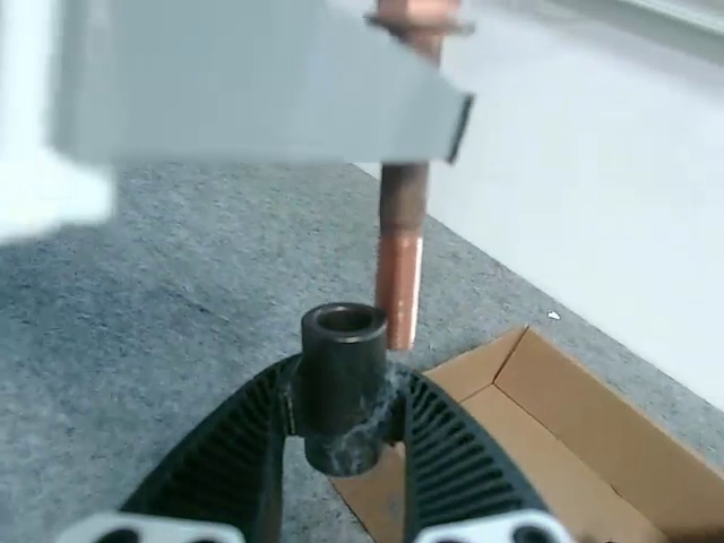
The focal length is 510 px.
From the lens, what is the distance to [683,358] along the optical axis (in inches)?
16.73

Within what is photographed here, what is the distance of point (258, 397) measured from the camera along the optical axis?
104 millimetres

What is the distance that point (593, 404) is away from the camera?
0.299m

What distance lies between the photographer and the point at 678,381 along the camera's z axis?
1.401 feet

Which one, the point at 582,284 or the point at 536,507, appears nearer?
the point at 536,507

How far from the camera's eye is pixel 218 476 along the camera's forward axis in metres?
0.085

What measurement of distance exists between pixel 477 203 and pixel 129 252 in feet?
1.074

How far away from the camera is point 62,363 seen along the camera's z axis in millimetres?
255

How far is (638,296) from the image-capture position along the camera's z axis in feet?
1.439

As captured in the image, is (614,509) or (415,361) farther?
(415,361)

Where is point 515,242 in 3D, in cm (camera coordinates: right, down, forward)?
(13.9, -2.9, 50.3)

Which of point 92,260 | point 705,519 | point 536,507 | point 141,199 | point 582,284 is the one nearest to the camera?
point 536,507

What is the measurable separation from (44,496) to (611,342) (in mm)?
420

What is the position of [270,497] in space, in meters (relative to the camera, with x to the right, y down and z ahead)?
(-0.017, 0.038, 0.086)

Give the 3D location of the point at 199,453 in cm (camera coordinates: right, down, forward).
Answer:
(-3.0, 3.1, 8.8)

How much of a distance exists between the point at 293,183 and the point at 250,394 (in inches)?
17.21

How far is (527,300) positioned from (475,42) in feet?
0.816

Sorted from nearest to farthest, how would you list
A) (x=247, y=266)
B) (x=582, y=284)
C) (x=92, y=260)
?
(x=92, y=260) < (x=247, y=266) < (x=582, y=284)

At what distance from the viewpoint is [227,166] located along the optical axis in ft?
1.664

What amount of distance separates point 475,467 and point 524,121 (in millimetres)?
437

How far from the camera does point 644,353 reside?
0.445 metres

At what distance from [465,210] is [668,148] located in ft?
0.624

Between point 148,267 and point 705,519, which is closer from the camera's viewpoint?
point 705,519
